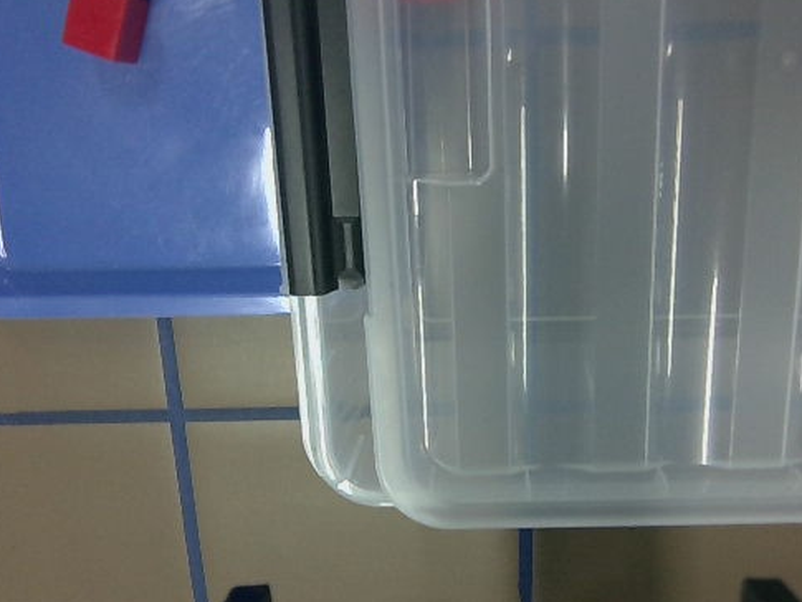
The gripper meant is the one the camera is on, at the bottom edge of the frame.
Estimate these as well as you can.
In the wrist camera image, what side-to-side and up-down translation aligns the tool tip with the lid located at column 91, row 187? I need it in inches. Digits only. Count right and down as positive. (-9.2, -4.2)
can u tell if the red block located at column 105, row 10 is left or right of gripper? left
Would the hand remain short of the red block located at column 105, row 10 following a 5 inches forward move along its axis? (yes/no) Yes
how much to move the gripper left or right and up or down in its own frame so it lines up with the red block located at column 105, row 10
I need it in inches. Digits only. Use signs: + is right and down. (-7.9, -7.9)
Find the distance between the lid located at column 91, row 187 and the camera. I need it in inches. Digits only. 18.9
